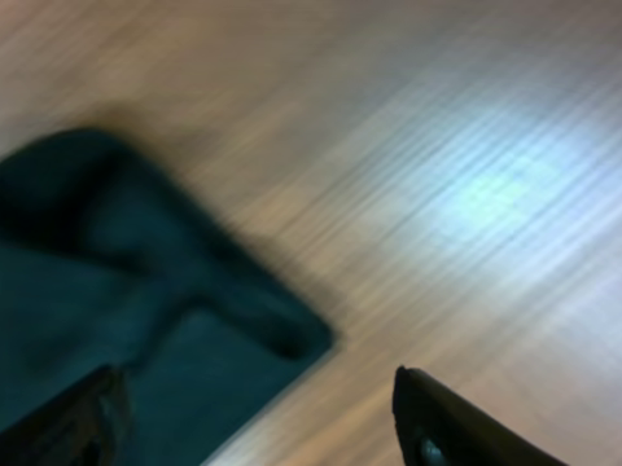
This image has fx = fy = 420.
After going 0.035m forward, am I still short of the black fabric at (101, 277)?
Yes
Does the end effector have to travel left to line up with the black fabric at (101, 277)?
Yes
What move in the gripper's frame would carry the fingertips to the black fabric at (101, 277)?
0.067m left, then 0.020m down, then 0.081m forward
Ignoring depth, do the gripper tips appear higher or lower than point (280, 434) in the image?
Higher
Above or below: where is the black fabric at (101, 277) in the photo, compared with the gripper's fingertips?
Above
